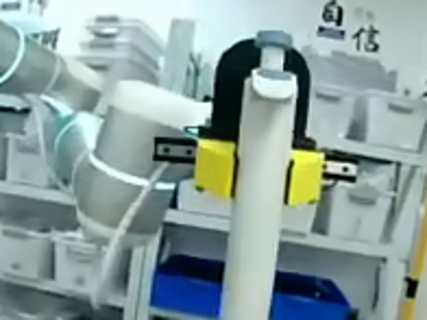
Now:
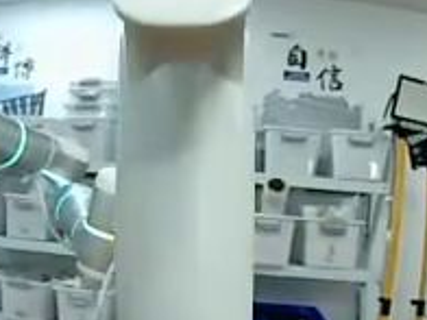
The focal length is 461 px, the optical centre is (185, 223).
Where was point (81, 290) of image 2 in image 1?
[83, 244]
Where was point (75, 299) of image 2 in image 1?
[75, 253]
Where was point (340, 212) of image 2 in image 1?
[374, 180]
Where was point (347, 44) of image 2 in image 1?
[385, 6]
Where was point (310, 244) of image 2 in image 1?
[336, 213]
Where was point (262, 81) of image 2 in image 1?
[294, 34]
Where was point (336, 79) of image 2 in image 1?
[373, 40]
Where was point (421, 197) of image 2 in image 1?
out of view
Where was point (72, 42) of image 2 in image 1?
out of view
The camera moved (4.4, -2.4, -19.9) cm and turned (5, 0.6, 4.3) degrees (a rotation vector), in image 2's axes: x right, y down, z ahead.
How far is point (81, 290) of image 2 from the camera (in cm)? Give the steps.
Match in image 1: (83, 244)
Lens distortion: small
Without the rotation = (83, 244) rotated by (-5, -0.6, -4.3) degrees = (80, 293)
Disparity in y = 293 - 290 = 3 px, too small to triangulate
Depth by eye ≈ 209.8 cm
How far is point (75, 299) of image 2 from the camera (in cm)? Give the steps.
Match in image 1: (75, 253)
Lens distortion: small
Without the rotation = (75, 253) rotated by (-5, -0.6, -4.3) degrees = (73, 302)
Disparity in y = 302 - 299 = 3 px, too small to triangulate
Depth by eye ≈ 210.9 cm
